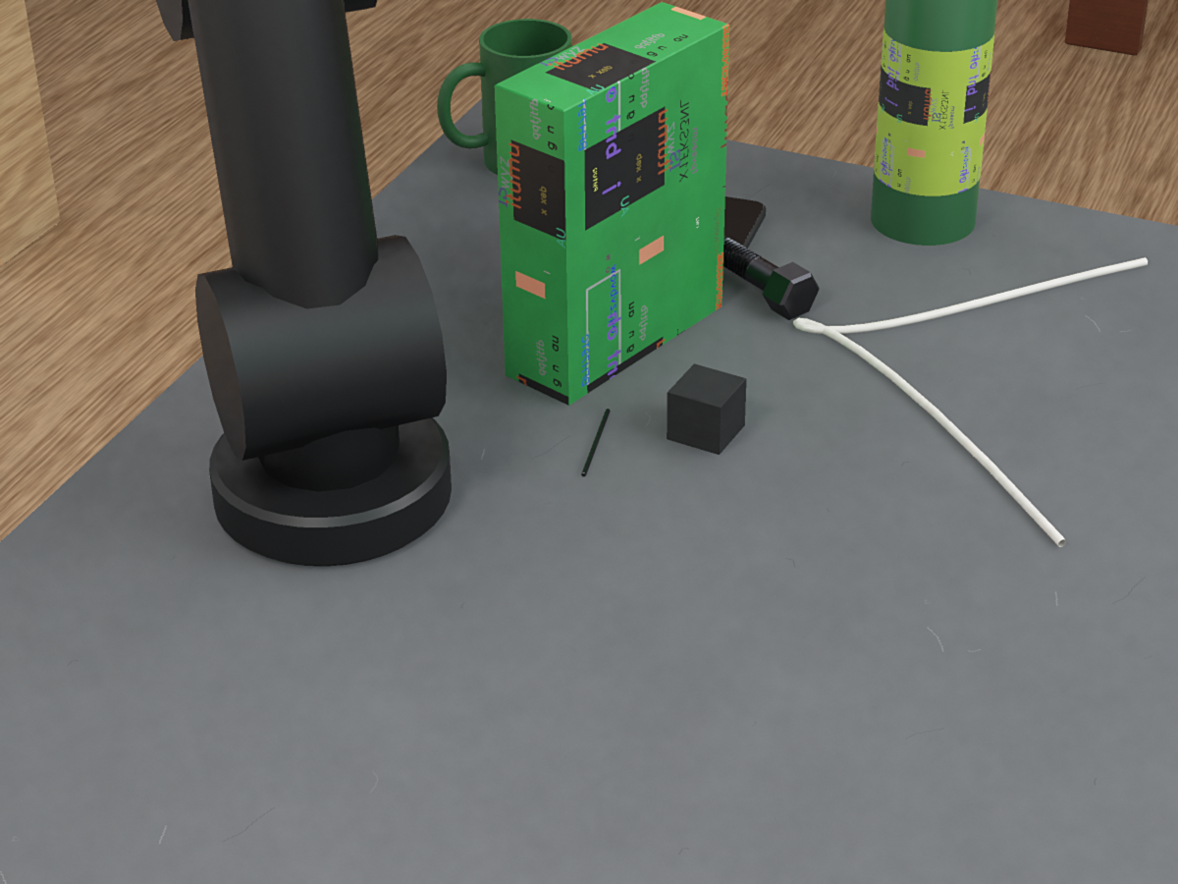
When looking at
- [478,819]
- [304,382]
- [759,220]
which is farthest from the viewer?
[759,220]

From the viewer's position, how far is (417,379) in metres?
1.274

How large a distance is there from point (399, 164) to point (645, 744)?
2434mm

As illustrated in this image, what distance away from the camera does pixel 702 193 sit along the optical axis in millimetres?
1472

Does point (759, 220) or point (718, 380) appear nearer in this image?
point (718, 380)

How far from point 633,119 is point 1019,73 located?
2.519 meters

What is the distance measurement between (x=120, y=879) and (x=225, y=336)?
307mm

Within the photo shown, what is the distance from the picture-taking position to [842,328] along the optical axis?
1509 millimetres

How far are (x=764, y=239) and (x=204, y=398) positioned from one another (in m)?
0.425

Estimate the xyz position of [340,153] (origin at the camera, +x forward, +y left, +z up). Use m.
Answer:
(1.235, 0.136, 0.158)

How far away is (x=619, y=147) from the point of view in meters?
1.382

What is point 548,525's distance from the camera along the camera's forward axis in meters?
1.339

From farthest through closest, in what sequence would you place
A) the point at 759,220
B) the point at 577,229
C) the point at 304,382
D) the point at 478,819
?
the point at 759,220
the point at 577,229
the point at 304,382
the point at 478,819

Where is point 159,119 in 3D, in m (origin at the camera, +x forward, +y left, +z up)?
(3.658, 0.697, 0.523)

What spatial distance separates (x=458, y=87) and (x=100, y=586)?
253.8cm

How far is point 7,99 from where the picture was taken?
318.9cm

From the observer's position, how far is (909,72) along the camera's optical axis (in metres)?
1.541

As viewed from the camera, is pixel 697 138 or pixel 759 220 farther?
pixel 759 220

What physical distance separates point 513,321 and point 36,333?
5.982 ft

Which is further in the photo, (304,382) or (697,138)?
(697,138)

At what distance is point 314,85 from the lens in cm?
121.5

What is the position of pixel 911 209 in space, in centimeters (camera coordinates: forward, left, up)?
(159.7, -22.8, 16.4)

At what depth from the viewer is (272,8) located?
119.3 centimetres
